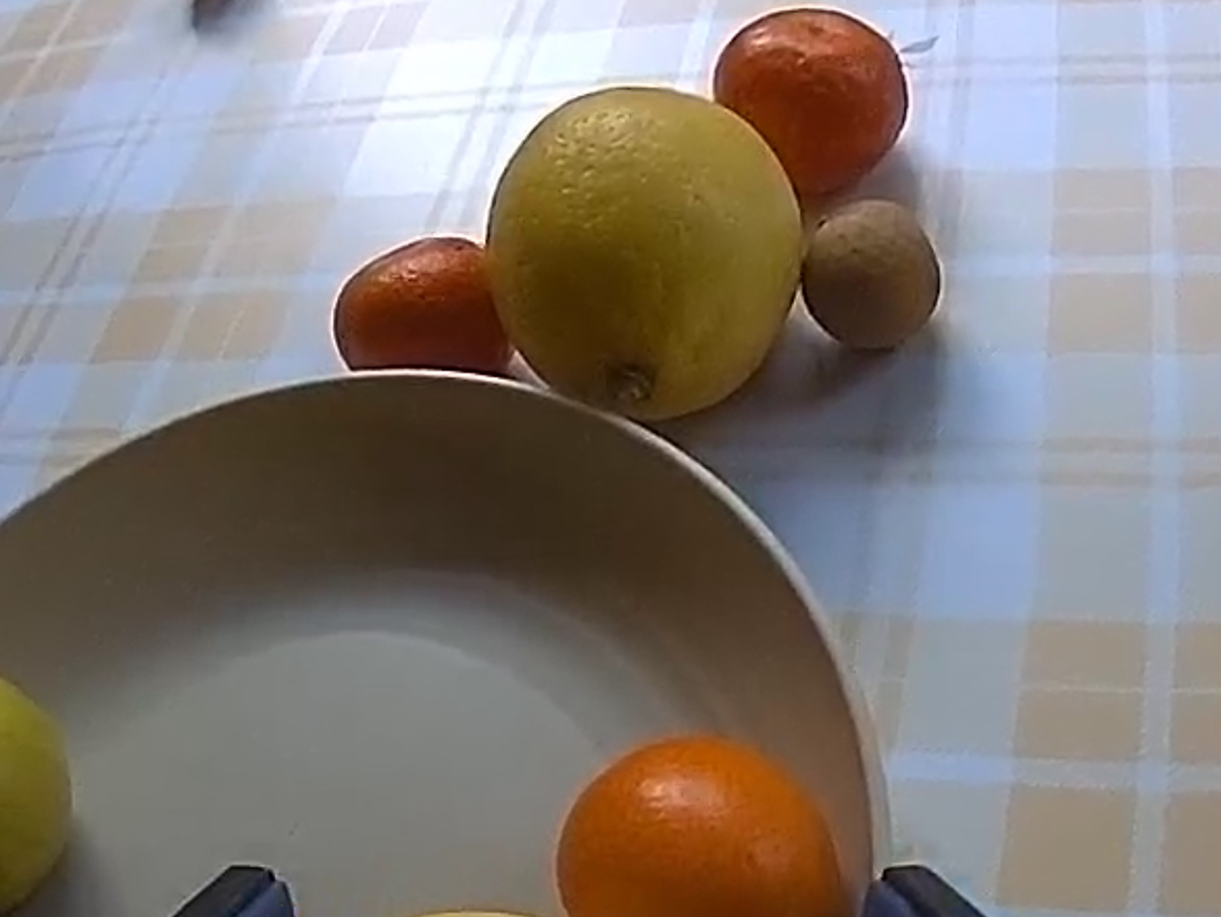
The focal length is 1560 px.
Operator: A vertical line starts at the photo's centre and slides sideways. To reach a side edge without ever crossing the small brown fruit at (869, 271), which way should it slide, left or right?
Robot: left
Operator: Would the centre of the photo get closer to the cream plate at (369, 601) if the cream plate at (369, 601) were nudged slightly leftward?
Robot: no
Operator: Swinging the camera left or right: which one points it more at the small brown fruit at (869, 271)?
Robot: right
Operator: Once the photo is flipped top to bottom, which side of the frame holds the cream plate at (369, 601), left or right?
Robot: left
